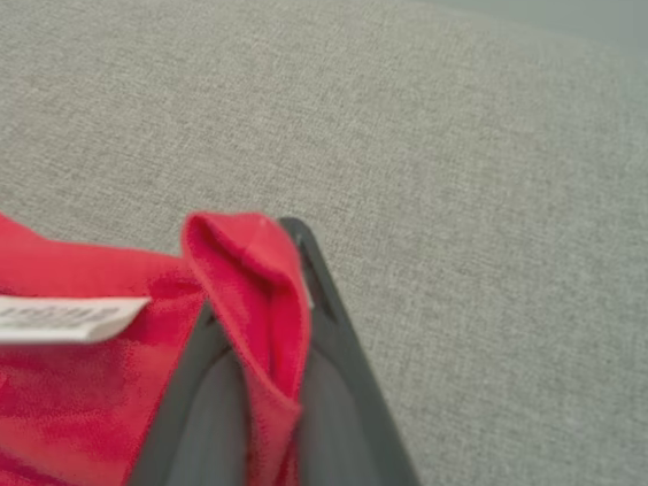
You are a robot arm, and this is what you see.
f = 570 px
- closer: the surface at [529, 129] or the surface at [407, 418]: the surface at [407, 418]
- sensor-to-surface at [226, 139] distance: 215 millimeters
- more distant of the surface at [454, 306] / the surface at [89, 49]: the surface at [89, 49]
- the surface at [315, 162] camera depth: 215 millimeters
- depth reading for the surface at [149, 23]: 256 millimeters
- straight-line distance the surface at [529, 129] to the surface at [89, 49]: 193 millimeters
